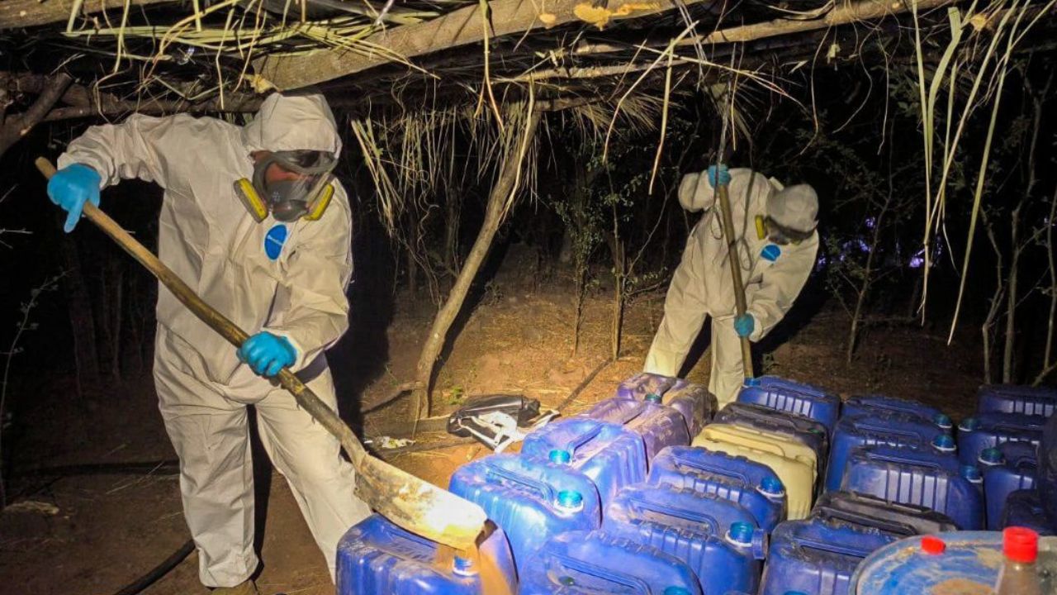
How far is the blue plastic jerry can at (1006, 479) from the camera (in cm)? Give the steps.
Opposite edges: (1001, 443), (1001, 528)
Actual size ≈ 36.3 cm
Apparent size = 528 - 443 = 85 px
Focal length ≈ 700 px
Distance from the camera = focal length × actual size / apparent size = 700 × 36.3 / 85 = 298.9 cm
